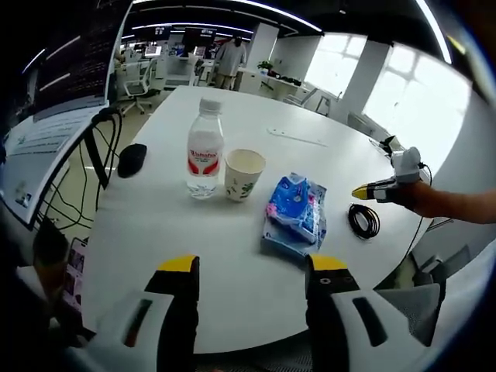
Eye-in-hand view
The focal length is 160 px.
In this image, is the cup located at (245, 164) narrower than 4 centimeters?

nope

